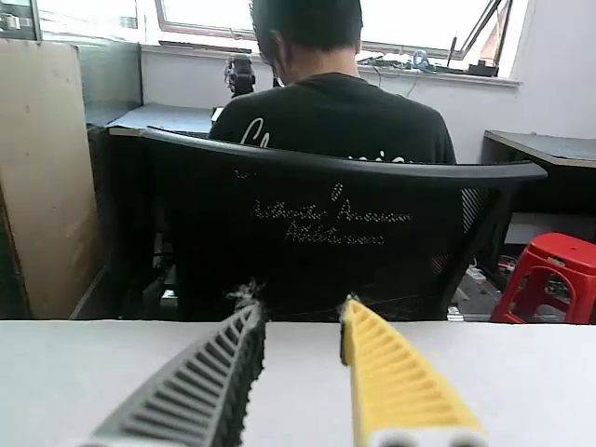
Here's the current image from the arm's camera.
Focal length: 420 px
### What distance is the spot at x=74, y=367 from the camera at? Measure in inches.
15.8 inches.

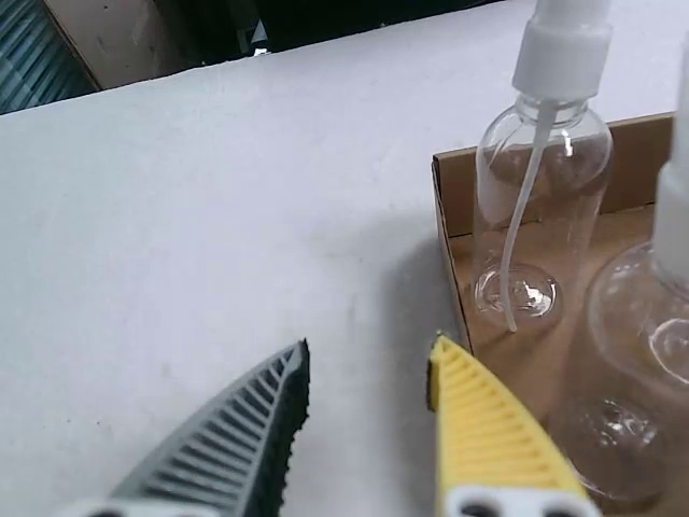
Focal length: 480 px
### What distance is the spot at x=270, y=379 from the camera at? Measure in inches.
4.6 inches.

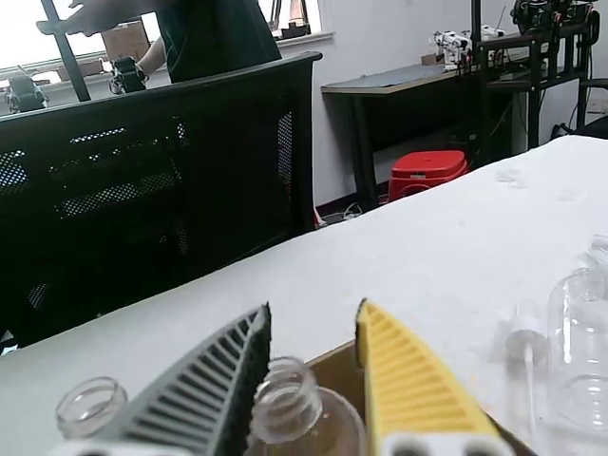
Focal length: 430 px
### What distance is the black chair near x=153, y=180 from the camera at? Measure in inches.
20.0 inches.

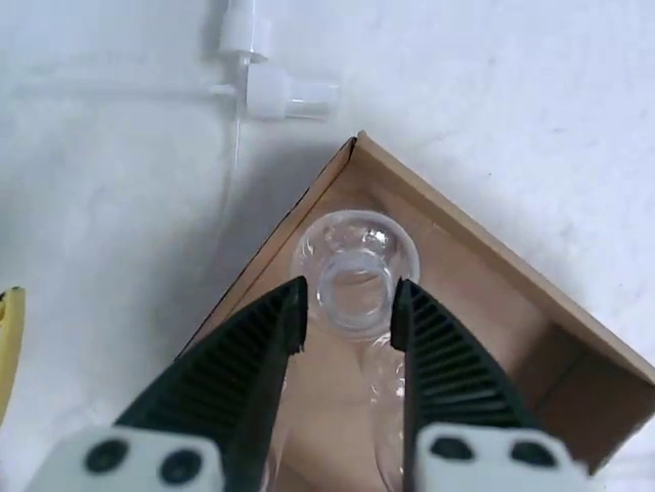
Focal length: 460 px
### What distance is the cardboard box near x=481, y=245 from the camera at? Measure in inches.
7.4 inches.

